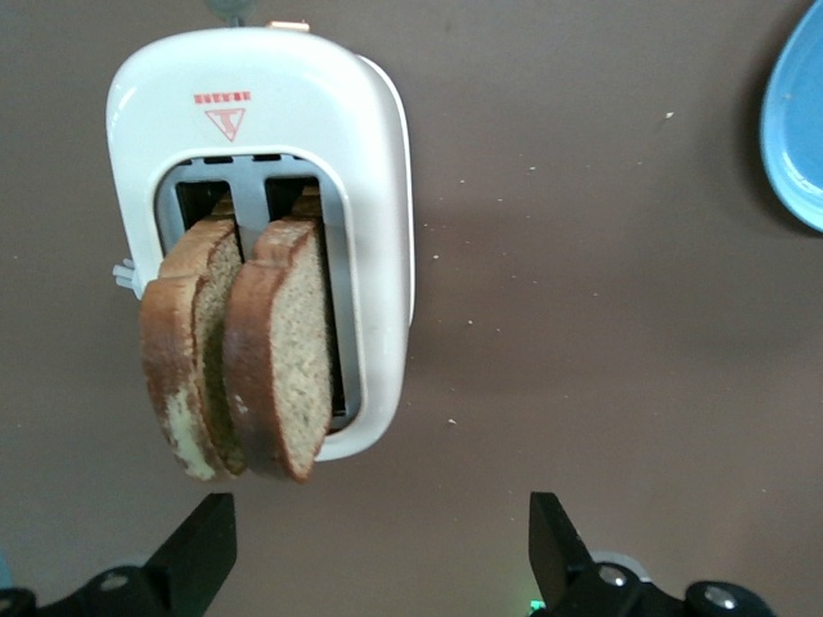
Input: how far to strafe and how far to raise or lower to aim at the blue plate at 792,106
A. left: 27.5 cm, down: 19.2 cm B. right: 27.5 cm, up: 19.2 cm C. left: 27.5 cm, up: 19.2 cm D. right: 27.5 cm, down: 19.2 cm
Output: B
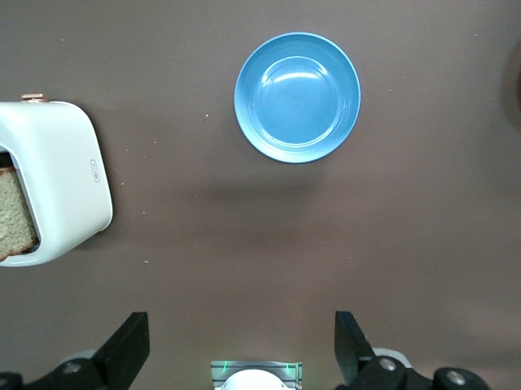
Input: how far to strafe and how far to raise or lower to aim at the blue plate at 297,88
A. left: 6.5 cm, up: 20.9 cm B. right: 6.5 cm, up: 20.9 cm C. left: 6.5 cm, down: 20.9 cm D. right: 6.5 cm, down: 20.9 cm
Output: B
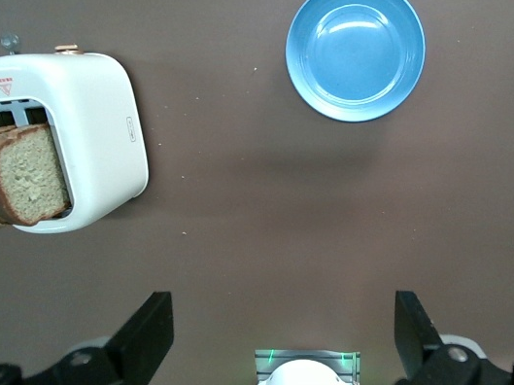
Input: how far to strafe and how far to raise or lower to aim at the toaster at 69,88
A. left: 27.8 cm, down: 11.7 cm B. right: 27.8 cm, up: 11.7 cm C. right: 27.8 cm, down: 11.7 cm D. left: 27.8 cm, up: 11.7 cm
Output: D
